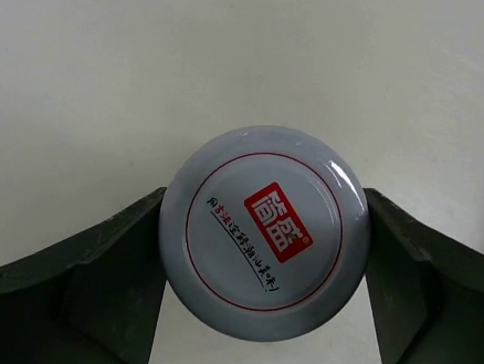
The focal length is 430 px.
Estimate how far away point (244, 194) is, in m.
0.122
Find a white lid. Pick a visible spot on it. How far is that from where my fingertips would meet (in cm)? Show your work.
Where the fingertips would meet: at (266, 199), depth ≈ 14.9 cm
White lid: at (264, 221), depth ≈ 12.2 cm
Ahead = object depth − fingertip depth = 12.2 − 14.9 = -2.7 cm
Right of the fingertips ≈ 0.0 cm
Down from the fingertips ≈ 0.3 cm
Straight-line distance = √(ahead² + right² + down²) = √((-2.7)² + 0.0² + 0.3²) = 2.7 cm
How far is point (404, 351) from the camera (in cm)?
9.4
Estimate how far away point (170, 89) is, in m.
0.239
